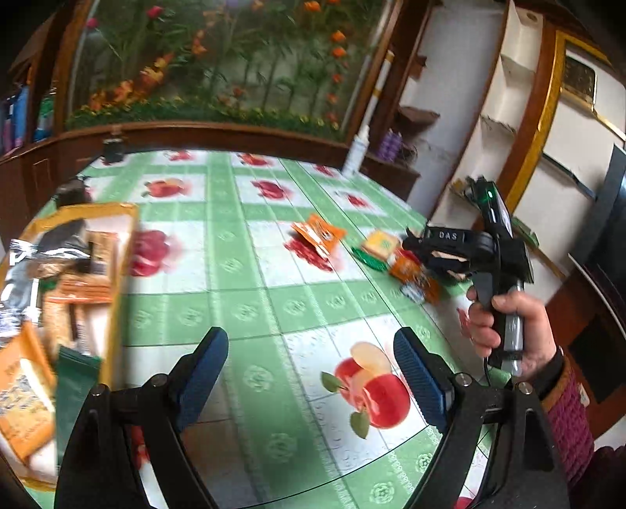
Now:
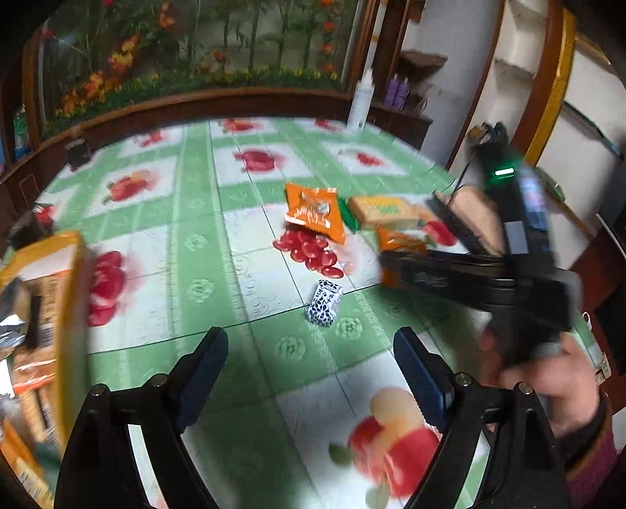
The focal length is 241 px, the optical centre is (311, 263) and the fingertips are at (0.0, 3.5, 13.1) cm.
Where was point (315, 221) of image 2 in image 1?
[315, 237]
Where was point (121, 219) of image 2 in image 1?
[162, 210]
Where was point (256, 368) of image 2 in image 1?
[270, 315]
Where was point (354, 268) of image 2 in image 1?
[341, 268]
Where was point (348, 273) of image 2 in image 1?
[336, 270]
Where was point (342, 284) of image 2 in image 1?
[332, 276]
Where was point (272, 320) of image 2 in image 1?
[283, 289]
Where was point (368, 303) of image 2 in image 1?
[350, 290]
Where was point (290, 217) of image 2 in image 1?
[296, 231]
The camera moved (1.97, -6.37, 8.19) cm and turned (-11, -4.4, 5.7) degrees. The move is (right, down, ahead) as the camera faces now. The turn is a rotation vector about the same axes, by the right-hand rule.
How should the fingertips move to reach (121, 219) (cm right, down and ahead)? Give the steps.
Match in image 1: (162, 210)
Lens distortion: too large to triangulate
Depth ≈ 22.2 cm
Right of the camera ≈ -23.0 cm
Down from the camera ≈ -5.3 cm
From the fingertips = (right, down, depth) − fingertips = (-23.0, -5.3, 22.2) − (0.0, 3.5, 13.1) = (-23.0, -8.8, 9.1) cm
Would the fingertips close on that exact spot? no
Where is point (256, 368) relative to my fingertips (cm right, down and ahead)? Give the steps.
Match in image 1: (270, 315)
Lens distortion: too large to triangulate
Depth ≈ 15.3 cm
Right of the camera ≈ -3.8 cm
Down from the camera ≈ 7.3 cm
From the fingertips = (right, down, depth) − fingertips = (-3.8, 7.3, 15.3) − (0.0, 3.5, 13.1) = (-3.8, 3.8, 2.2) cm
Would the fingertips close on that exact spot? no
